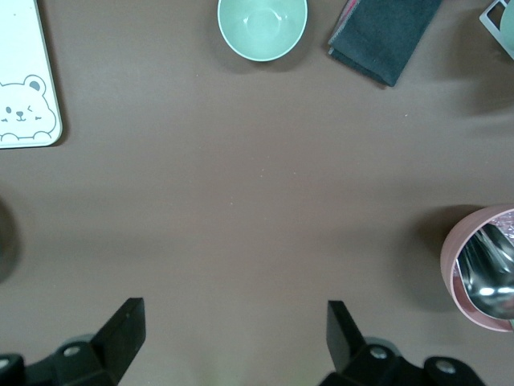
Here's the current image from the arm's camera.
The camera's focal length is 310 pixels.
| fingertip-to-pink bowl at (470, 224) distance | 42.6 centimeters |
